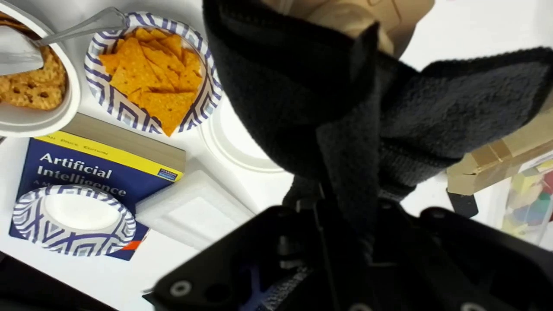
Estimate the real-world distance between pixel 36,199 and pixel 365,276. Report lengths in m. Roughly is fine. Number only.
0.49
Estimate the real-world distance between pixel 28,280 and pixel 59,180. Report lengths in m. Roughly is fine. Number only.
1.05
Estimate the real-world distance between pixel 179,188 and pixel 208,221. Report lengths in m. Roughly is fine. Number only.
0.09
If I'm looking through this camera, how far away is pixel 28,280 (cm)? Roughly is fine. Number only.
117
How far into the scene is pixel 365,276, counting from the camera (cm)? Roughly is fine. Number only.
8
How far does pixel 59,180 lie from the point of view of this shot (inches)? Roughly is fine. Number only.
17
